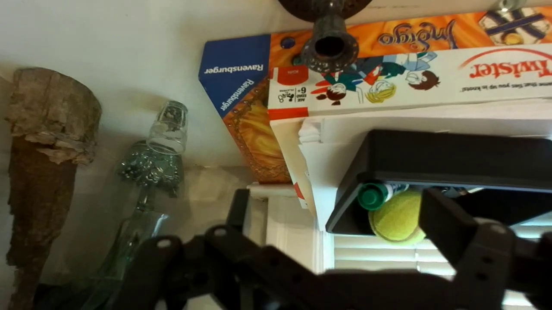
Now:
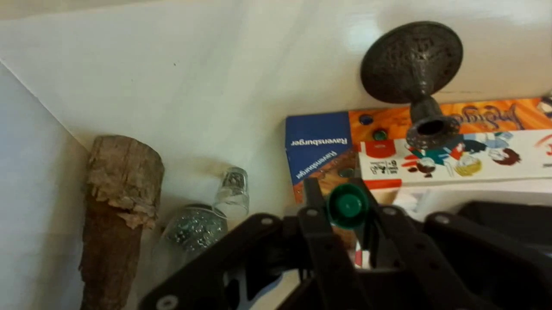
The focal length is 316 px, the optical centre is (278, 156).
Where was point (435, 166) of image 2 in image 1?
[346, 93]
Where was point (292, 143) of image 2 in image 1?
[206, 71]
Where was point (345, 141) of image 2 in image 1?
[261, 67]
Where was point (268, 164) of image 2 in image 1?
[205, 97]
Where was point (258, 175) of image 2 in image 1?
[199, 109]
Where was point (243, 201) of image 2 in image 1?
[180, 136]
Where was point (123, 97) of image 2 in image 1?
[23, 21]
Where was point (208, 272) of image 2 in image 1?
on the gripper
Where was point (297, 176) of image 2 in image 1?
[222, 108]
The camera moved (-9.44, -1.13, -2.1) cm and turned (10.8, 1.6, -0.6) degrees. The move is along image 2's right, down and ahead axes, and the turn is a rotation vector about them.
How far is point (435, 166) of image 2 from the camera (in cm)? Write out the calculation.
In image 1: (346, 93)
Lens distortion: small
Without the rotation = (346, 93) rotated by (-10.8, -1.6, 0.6) degrees = (336, 154)
Disparity in x = 336 - 435 = -99 px
Pixels from centre = 336 - 278 = 58 px
Depth = (focal length × move right - pixels from centre × move ahead) / disparity = (316 × (-9.44) - 58 × (-2.1)) / (-99) = (-2983.04 - (-121.8)) / (-99) = -2861.24 / (-99) = 28.9 cm
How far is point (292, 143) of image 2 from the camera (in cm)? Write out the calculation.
In image 1: (206, 71)
Lens distortion: small
Without the rotation = (206, 71) rotated by (-10.8, -1.6, 0.6) degrees = (200, 131)
Disparity in x = 200 - 292 = -92 px
Pixels from centre = 200 - 278 = -78 px
Depth = (focal length × move right - pixels from centre × move ahead) / disparity = (316 × (-9.44) - (-78) × (-2.1)) / (-92) = (-2983.04 - 163.8) / (-92) = -3146.84 / (-92) = 34.2 cm
